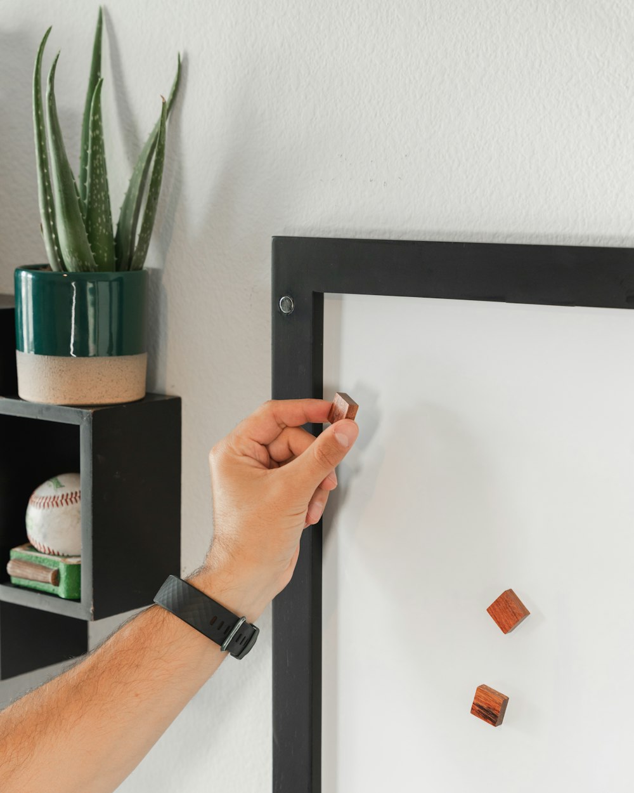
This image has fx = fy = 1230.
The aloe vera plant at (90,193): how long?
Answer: 23.8 cm.
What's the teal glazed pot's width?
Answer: 14.4 cm.
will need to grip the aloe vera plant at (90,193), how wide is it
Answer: 11.3 cm.
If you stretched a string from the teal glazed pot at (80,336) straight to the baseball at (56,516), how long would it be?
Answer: 17.9 cm.
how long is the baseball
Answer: 7.6 cm.
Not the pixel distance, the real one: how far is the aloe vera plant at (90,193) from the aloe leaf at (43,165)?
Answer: 4.9 cm.
